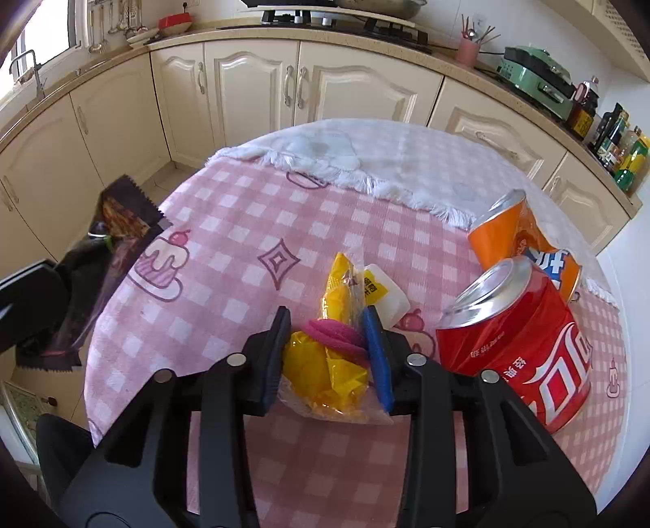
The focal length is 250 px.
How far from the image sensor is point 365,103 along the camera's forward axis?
24.35 inches

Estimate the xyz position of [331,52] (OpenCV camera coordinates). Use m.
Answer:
(0.011, -0.544, 0.531)

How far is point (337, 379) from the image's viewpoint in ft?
0.293

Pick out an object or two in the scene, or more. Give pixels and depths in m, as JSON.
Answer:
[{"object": "yellow plastic wrapper", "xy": [333, 365], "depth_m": 0.093}, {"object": "orange can", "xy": [516, 235], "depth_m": 0.140}, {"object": "pink checked cloth", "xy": [243, 211], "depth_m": 0.171}, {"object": "white cloth", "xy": [406, 154], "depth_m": 0.245}, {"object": "crushed red cola can", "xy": [519, 344], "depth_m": 0.093}]

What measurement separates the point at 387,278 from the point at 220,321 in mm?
102

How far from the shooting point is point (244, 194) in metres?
0.182

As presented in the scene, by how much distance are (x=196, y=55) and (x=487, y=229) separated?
3.540ft

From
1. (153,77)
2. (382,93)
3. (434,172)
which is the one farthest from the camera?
(153,77)

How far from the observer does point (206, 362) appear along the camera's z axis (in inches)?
4.28

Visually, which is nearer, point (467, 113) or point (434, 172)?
point (434, 172)

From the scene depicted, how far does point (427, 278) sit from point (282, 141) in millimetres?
183

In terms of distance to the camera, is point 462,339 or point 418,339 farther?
point 418,339

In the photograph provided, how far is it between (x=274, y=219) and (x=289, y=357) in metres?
0.100

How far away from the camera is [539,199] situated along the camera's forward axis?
0.255m

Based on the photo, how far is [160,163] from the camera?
3.676ft

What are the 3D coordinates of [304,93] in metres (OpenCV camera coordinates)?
(-0.070, -0.484, 0.661)

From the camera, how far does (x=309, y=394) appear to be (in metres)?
0.089

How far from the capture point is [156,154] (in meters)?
1.065
